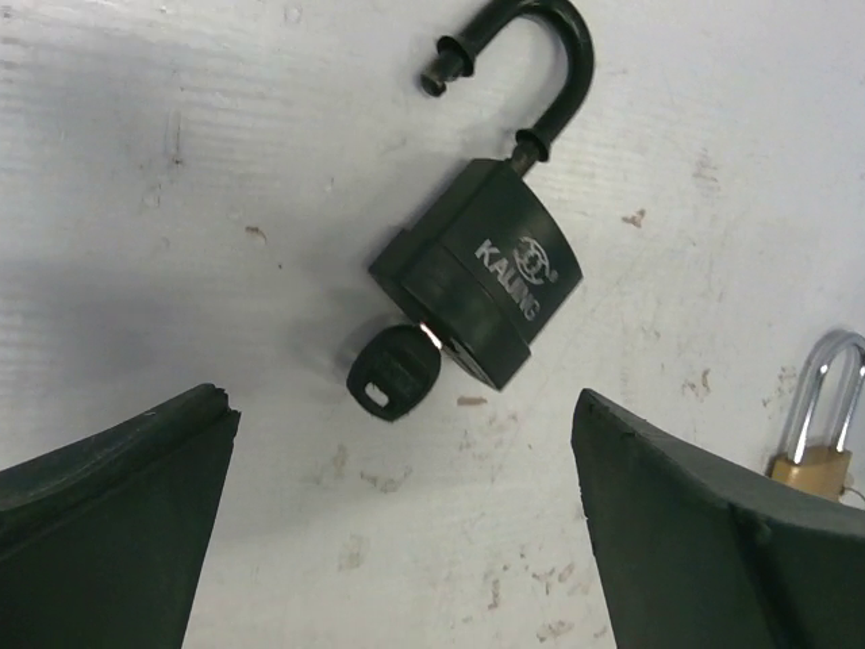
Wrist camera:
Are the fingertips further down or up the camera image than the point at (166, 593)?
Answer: up
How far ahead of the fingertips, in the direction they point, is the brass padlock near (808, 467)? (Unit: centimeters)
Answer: 6.0
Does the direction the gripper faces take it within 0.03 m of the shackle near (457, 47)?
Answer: no
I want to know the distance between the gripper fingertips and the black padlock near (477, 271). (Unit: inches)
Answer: 1.7
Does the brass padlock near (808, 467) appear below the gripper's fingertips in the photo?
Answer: yes
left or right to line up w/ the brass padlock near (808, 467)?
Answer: right
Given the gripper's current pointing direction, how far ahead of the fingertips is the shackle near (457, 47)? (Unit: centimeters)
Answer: 8.2
